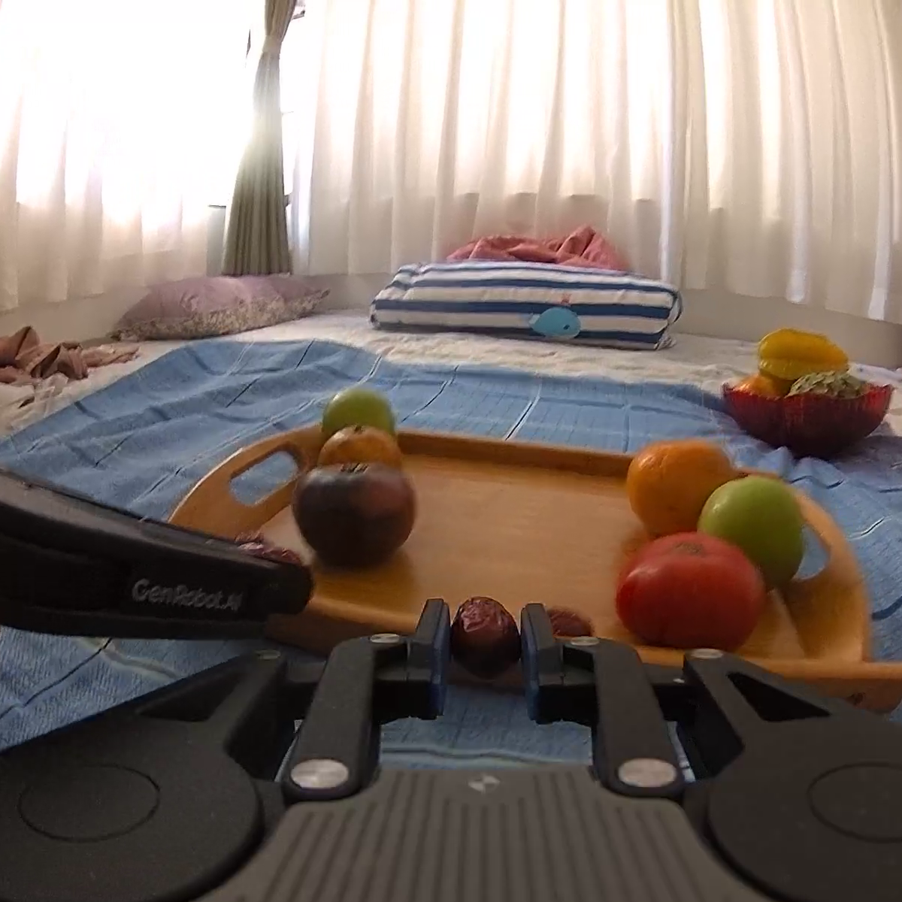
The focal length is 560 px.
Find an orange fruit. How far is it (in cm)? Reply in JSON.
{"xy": [673, 476], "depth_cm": 29.7}
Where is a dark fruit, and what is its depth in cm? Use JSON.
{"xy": [356, 513], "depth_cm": 25.7}
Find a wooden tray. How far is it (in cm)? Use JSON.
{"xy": [515, 523], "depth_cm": 33.6}
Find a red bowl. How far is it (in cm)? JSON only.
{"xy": [815, 425], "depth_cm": 51.8}
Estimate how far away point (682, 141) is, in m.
1.408
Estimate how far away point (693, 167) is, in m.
1.442
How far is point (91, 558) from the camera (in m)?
0.075
